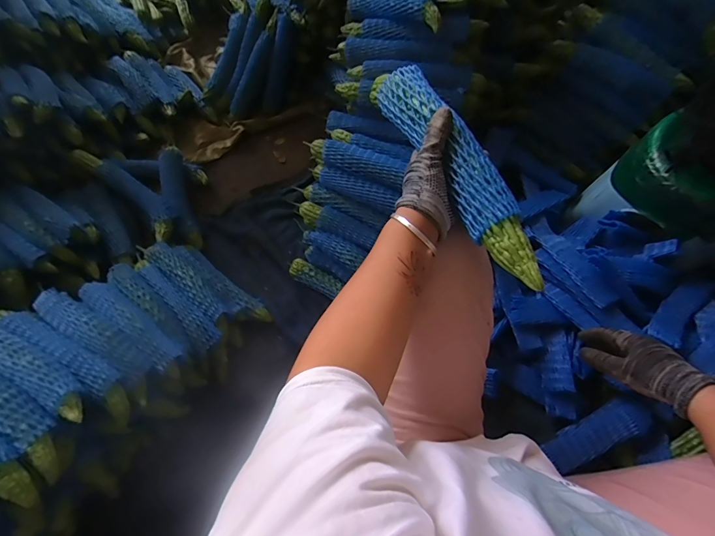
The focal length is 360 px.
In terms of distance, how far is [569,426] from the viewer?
687 millimetres

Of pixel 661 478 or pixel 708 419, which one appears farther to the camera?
pixel 661 478

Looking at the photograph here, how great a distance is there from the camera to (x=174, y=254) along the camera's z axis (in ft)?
2.570

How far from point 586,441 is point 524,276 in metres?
0.504

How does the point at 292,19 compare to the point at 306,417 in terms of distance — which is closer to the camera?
the point at 306,417

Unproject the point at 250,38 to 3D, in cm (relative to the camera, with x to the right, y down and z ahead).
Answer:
(-29.8, -63.7, 101.2)

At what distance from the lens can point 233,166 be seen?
1.044 m

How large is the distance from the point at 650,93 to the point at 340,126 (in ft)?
2.329

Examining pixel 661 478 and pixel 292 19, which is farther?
pixel 292 19

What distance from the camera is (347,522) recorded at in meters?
0.146

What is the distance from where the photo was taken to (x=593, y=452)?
646 mm

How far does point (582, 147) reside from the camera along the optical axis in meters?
0.978

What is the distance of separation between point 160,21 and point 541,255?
134.2 centimetres

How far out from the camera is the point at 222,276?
83.9cm

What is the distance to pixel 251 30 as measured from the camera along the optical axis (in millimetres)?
1004

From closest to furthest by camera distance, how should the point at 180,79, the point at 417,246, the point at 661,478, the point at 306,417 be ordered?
1. the point at 306,417
2. the point at 417,246
3. the point at 661,478
4. the point at 180,79

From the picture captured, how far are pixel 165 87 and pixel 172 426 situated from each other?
935 millimetres

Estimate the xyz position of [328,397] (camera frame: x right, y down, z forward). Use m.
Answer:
(-0.020, 0.088, 0.246)

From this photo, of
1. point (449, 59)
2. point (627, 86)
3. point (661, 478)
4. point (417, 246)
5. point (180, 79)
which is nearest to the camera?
point (417, 246)

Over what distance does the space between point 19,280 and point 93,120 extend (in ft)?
1.544

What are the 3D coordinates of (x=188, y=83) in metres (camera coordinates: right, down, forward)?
(-0.513, -0.563, 1.109)

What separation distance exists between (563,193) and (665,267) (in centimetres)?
24.9

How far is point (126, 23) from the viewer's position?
112.5 cm
